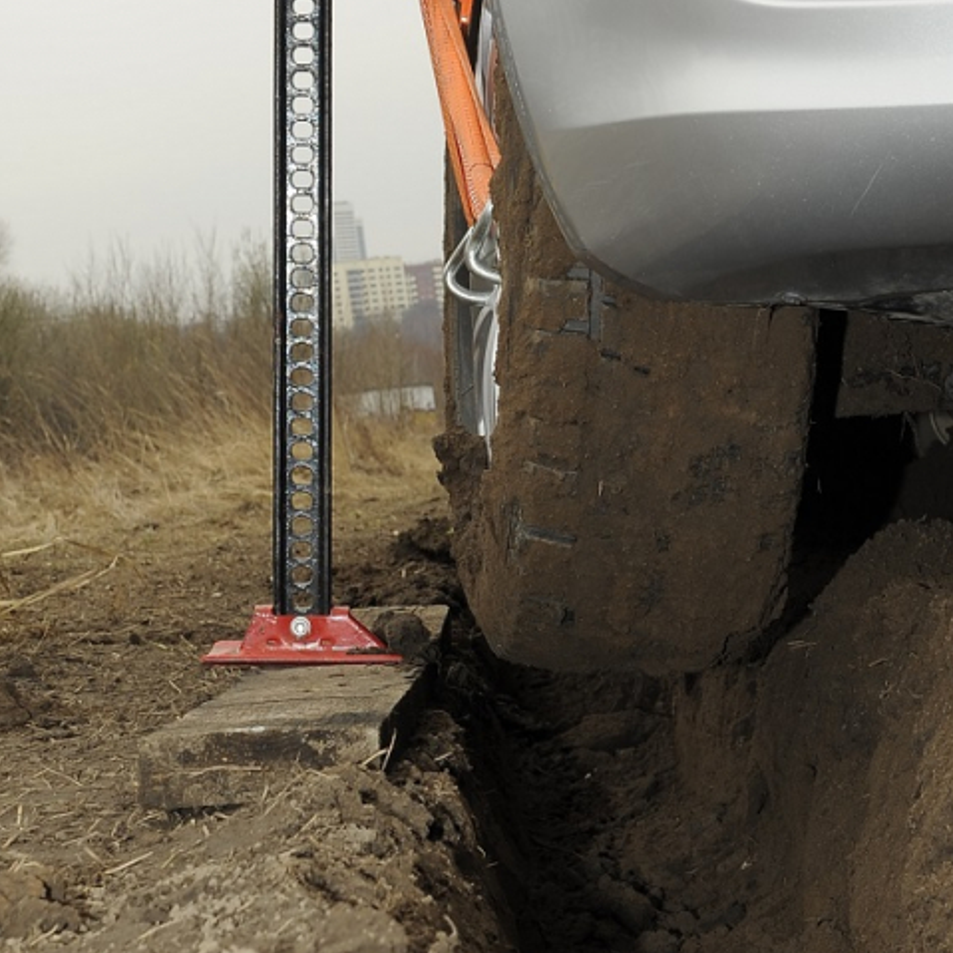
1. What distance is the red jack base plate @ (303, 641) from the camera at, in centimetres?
164.8
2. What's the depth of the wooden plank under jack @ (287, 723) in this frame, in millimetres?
1343
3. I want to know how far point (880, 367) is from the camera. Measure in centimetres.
112.5
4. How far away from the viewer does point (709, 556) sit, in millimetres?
1121
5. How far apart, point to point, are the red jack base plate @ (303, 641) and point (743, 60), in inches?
35.8
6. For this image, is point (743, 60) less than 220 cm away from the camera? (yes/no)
yes
